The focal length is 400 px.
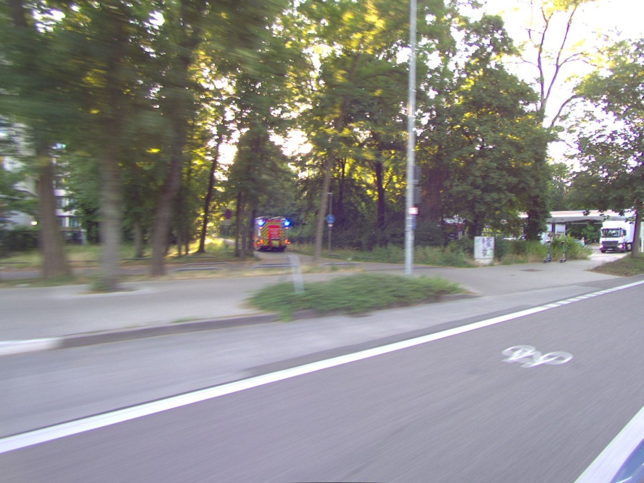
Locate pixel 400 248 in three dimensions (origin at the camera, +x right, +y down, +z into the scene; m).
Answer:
(4.45, 0.39, 22.31)

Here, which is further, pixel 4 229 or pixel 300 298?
pixel 4 229

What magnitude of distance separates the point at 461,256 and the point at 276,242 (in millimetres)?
19997

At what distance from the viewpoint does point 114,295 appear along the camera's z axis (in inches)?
346

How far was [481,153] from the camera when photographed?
2361 cm

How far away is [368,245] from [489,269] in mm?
13193

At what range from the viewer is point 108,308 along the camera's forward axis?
759 centimetres

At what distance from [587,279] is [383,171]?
897 inches

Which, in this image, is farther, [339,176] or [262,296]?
[339,176]

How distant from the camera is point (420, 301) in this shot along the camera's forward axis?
9868 millimetres

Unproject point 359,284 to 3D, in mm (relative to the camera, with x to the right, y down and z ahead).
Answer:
(882, 962, 9316)

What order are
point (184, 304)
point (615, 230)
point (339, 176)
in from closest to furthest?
point (184, 304) → point (339, 176) → point (615, 230)

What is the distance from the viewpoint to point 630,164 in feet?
58.9

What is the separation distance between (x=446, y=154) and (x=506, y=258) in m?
6.26

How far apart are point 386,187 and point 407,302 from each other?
25.0 metres

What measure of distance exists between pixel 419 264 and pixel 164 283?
12556 millimetres

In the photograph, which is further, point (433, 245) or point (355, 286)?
point (433, 245)

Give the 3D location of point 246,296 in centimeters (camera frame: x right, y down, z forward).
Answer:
(-164, 116, 886)

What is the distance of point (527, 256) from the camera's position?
74.0 ft

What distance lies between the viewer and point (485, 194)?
792 inches

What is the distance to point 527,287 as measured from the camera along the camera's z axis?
41.3 ft

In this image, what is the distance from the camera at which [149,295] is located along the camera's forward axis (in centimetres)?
888

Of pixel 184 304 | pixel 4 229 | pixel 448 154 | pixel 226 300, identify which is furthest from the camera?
pixel 4 229
